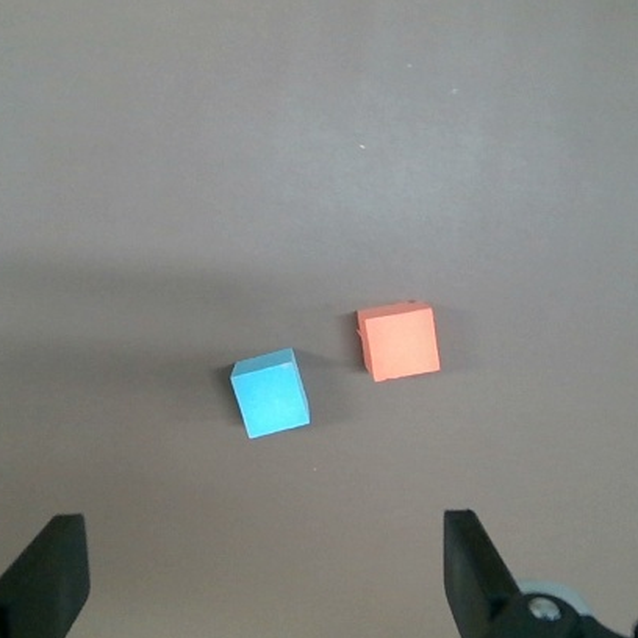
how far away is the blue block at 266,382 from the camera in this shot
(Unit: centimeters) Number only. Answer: 55.2
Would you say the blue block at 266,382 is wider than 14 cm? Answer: no
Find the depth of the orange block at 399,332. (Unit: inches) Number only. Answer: 21.5
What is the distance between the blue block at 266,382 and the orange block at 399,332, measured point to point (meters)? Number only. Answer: 0.129
